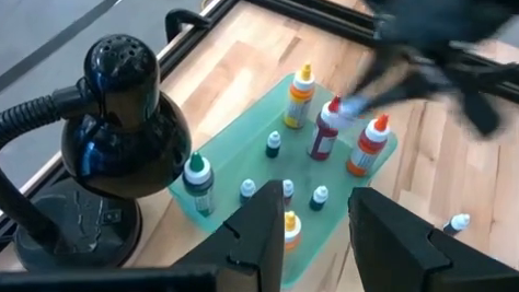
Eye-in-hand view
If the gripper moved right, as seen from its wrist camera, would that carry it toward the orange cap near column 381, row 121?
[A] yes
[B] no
A
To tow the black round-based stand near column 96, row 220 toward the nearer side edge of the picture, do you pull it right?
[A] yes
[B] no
B
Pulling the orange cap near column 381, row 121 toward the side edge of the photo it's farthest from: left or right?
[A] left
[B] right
A
